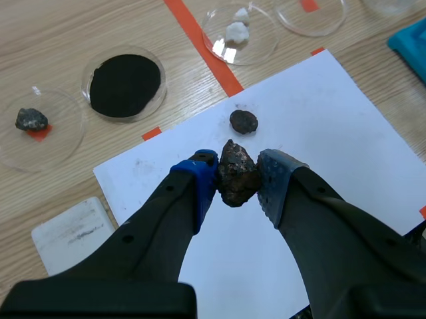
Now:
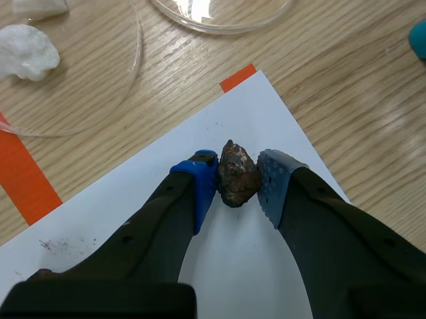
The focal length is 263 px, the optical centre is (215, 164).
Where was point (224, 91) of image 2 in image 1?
[312, 55]
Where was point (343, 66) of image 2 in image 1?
[359, 50]
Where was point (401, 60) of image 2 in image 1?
[383, 50]
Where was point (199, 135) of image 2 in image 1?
[302, 69]
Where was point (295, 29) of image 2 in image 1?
[339, 36]
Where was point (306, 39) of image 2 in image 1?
[343, 40]
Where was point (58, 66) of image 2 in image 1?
[244, 41]
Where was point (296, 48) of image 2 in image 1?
[340, 43]
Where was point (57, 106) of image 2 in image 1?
[243, 54]
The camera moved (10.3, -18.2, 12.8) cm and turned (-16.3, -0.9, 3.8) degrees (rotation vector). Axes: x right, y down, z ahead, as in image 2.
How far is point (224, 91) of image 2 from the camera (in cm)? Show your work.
Same point in image 1: (312, 55)
Lens distortion: small
With the camera's turn undone = (312, 55) rotated by (16.3, 0.9, -3.8) degrees = (324, -57)
Parallax in y = -57 − 91 = -148 px
Pixels from centre = -57 − 164 = -221 px
Depth = (focal length × move down − pixels from centre × move ahead) ÷ parallax = (263 × (-18.2) − (-221) × 12.8) ÷ (-148) = (-4786.6 − (-2828.8)) ÷ (-148) = -1957.8 ÷ (-148) = 13.2 cm
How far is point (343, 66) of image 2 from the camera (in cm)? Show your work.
Same point in image 1: (359, 50)
Lens distortion: small
With the camera's turn undone = (359, 50) rotated by (16.3, 0.9, -3.8) degrees = (382, -69)
Parallax in y = -69 − 66 = -135 px
Pixels from centre = -69 − 164 = -233 px
Depth = (focal length × move down − pixels from centre × move ahead) ÷ parallax = (263 × (-18.2) − (-233) × 12.8) ÷ (-135) = (-4786.6 − (-2982.4)) ÷ (-135) = -1804.2 ÷ (-135) = 13.4 cm
